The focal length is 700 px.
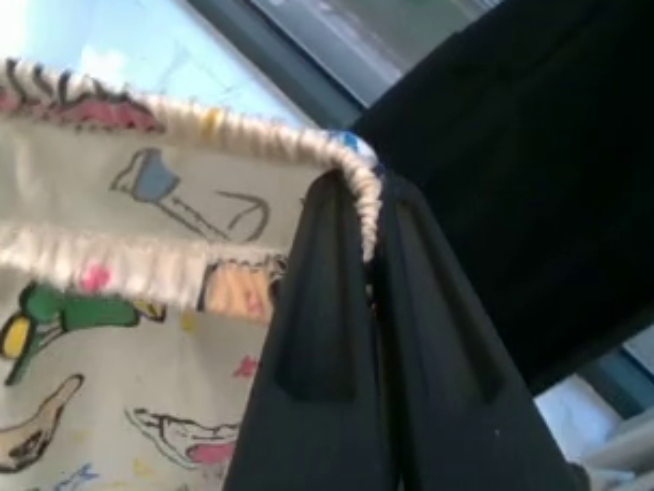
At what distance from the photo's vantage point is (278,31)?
59.23 inches

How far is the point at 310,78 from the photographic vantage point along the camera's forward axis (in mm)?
1467

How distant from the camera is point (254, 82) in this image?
1.461m

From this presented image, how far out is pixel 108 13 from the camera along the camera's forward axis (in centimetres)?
139.4

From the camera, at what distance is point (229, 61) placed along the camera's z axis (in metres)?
1.460

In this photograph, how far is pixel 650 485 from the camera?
125.6 cm

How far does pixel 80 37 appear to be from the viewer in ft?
4.355

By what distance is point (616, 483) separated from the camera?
1.309 m

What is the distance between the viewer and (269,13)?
4.936ft
